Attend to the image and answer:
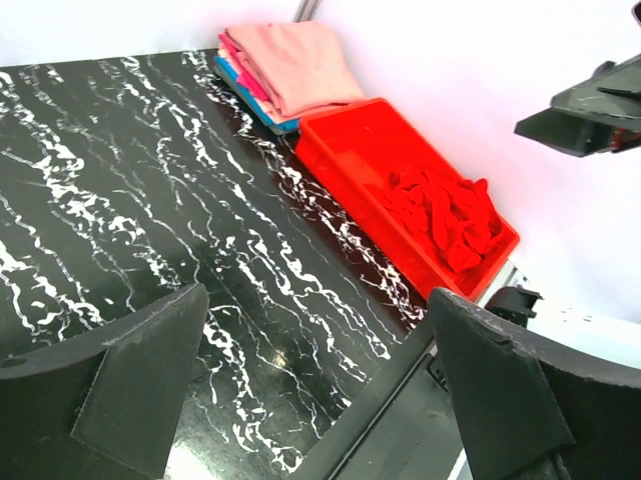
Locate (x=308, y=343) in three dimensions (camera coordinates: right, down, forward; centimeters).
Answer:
(-1.8, 14.0, 54.7)

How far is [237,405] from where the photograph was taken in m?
0.461

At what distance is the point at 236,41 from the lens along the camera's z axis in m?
0.743

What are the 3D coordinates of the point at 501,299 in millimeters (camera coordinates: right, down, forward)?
(268, 83, 580)

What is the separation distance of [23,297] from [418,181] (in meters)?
0.687

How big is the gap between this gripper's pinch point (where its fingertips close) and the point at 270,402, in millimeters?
379

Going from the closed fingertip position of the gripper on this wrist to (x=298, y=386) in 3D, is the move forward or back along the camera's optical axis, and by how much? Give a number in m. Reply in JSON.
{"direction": "forward", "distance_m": 0.358}

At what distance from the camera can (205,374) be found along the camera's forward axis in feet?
1.521

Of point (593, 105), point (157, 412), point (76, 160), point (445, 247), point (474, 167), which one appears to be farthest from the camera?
point (474, 167)

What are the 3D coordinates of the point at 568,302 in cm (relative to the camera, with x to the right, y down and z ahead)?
(53.8, 12.9, 84.5)

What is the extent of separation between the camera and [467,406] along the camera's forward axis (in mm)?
111

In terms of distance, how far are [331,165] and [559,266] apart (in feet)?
1.767

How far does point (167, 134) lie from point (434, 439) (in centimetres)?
62.6

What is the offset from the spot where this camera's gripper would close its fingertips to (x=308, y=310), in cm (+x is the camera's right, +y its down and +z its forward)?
(-1.7, 7.9, 42.8)

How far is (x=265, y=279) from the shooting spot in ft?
1.885

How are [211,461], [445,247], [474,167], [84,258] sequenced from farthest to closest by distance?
[474,167]
[445,247]
[84,258]
[211,461]

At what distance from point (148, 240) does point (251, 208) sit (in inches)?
6.78

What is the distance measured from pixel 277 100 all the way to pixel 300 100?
43 mm

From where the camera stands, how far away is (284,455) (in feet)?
1.487

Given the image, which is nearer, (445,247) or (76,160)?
(76,160)

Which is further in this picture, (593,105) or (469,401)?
(593,105)

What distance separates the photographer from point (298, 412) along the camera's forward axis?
488mm

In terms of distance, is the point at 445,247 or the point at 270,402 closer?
the point at 270,402

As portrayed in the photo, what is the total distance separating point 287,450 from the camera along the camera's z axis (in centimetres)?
45.8

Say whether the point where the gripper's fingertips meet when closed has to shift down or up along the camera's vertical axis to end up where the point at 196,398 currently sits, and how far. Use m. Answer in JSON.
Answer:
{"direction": "down", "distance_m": 0.158}

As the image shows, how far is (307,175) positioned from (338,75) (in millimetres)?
235

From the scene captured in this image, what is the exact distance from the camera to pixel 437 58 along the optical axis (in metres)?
0.798
